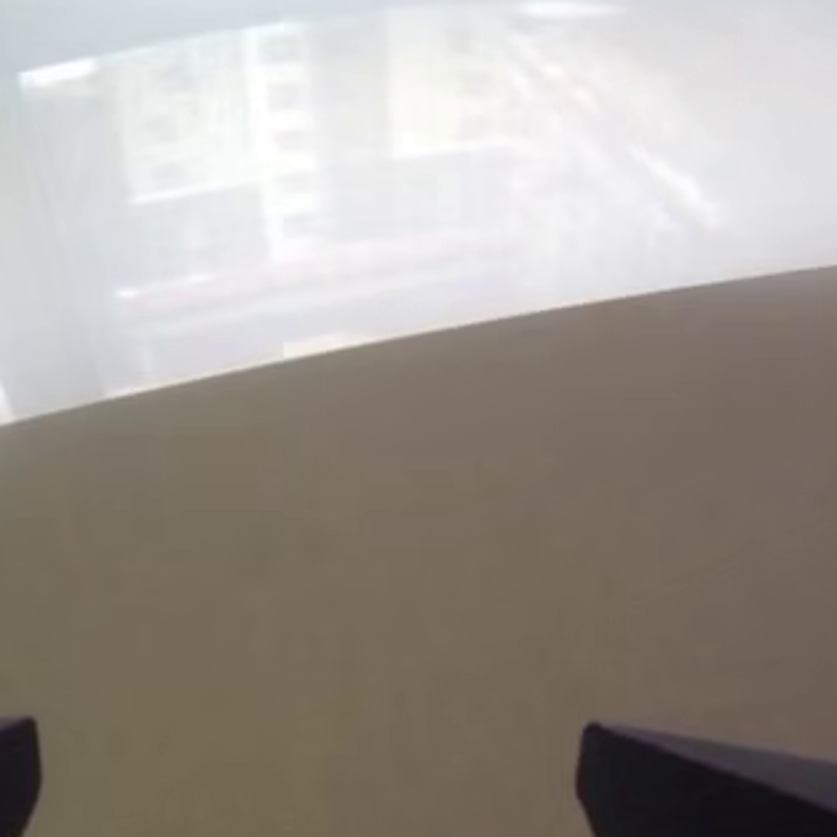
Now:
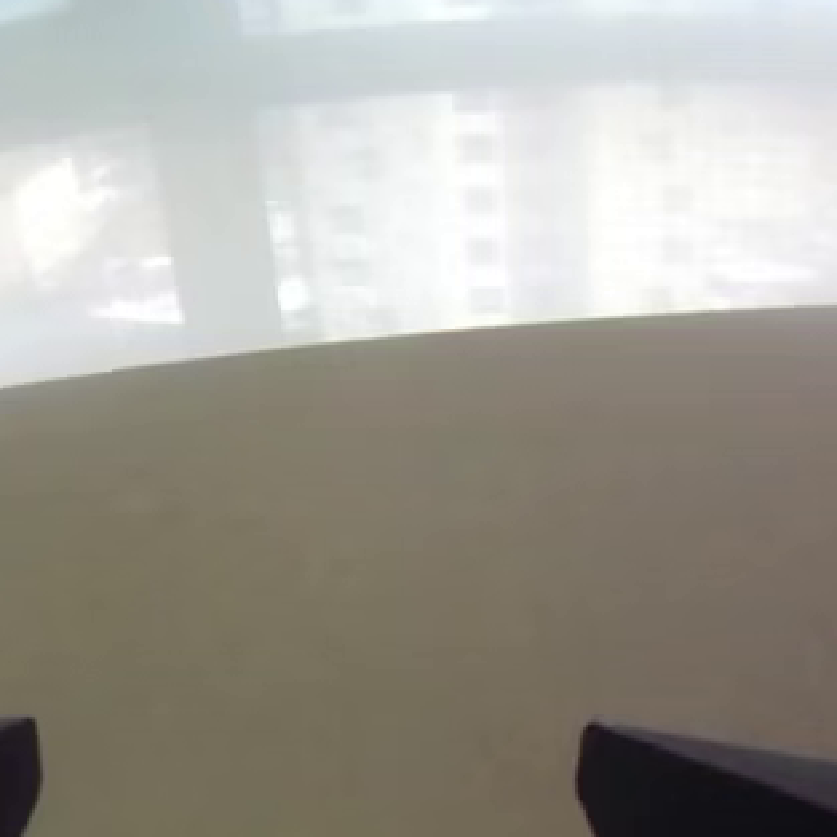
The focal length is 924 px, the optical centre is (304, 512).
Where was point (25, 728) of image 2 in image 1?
on the gripper
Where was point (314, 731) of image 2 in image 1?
out of view
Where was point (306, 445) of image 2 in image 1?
[118, 576]
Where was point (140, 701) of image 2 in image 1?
out of view
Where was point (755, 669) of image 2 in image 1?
out of view
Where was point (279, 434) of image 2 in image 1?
[91, 562]
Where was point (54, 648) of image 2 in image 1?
out of view
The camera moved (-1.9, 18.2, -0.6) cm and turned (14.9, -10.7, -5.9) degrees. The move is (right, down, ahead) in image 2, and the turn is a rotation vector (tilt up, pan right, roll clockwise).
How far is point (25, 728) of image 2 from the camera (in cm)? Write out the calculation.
Match in image 1: it moves with the camera, so can't triangulate
Estimated depth ~ 10.1 cm
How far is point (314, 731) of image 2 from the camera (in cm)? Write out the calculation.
Match in image 1: out of view, so can't triangulate
Estimated depth ~ 29.1 cm
